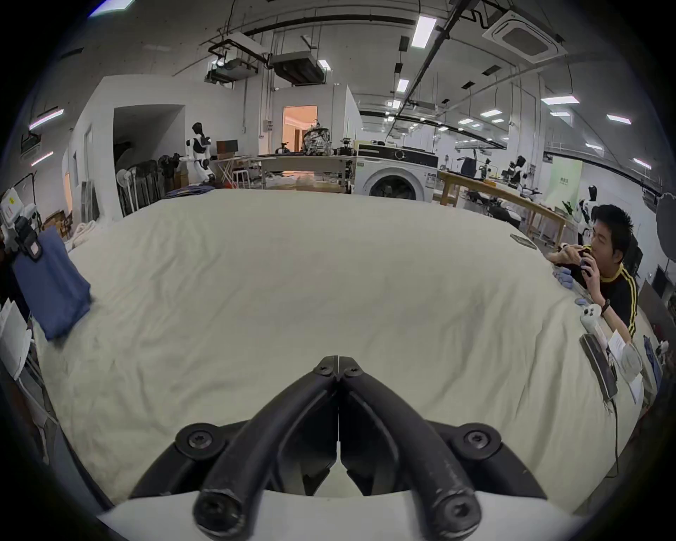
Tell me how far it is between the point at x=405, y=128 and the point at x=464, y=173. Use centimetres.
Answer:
683.2
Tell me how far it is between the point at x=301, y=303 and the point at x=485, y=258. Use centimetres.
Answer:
46.6
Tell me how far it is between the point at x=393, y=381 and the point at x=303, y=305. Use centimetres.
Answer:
15.0
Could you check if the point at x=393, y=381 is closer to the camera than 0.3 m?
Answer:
Yes.
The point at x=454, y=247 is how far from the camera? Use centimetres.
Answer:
46.7
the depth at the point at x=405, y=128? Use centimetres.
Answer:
635.9
